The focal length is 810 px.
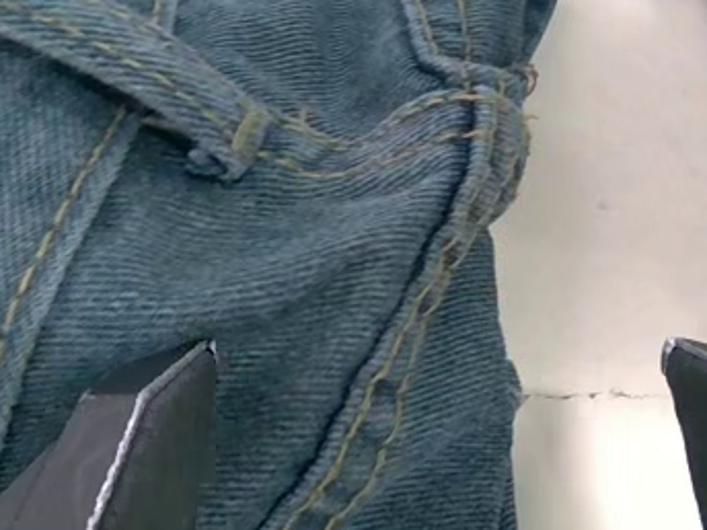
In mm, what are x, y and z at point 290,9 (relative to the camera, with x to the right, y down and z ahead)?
(-10, -41, 133)

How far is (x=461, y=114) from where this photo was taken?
0.397ft

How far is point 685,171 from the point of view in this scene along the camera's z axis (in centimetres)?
15.1

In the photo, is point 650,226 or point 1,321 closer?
point 1,321

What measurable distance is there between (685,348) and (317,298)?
46 mm

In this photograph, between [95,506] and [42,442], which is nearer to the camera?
[95,506]

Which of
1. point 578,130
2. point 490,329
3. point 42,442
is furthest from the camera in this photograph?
point 578,130

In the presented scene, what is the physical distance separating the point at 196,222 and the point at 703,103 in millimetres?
105

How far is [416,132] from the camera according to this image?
0.121 m

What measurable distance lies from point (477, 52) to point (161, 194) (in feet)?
0.187

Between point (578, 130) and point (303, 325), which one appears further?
point (578, 130)

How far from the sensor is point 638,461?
124mm

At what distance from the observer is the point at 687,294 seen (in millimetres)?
139

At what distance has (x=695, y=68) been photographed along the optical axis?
16.3cm

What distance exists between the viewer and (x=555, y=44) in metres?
0.168

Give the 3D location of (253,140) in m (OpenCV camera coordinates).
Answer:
(-0.014, -0.017, 0.115)

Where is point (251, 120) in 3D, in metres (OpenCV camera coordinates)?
(-0.014, -0.020, 0.115)

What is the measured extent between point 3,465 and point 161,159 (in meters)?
0.044

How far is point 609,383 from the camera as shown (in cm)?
13.1

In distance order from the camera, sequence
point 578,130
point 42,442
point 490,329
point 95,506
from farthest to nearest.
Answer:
point 578,130, point 490,329, point 42,442, point 95,506

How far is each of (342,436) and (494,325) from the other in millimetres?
29

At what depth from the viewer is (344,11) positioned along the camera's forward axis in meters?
0.139
